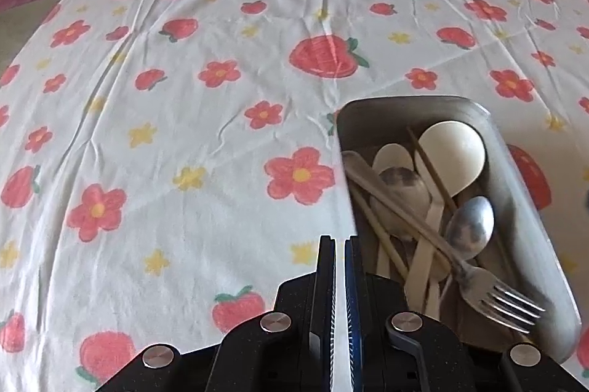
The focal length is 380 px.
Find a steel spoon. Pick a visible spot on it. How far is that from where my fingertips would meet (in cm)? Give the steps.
Where the fingertips would meet: pixel (339, 252), depth ~ 13.1 cm
Steel spoon: pixel (471, 222), depth ~ 23.2 cm
Forward = object depth - fingertip depth = 23.2 - 13.1 = 10.1 cm
Right of the fingertips ~ 8.5 cm
Down from the fingertips ~ 0.9 cm
Total distance = sqrt(forward**2 + right**2 + down**2) = sqrt(10.1**2 + 8.5**2 + 0.9**2) = 13.2 cm
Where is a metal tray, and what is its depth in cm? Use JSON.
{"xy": [538, 228], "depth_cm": 21.4}
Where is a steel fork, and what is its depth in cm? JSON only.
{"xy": [501, 295], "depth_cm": 21.1}
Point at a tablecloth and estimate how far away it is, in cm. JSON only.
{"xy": [169, 117], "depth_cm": 32.6}
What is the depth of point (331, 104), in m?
0.348
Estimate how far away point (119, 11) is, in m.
0.459
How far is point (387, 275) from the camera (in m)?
0.236
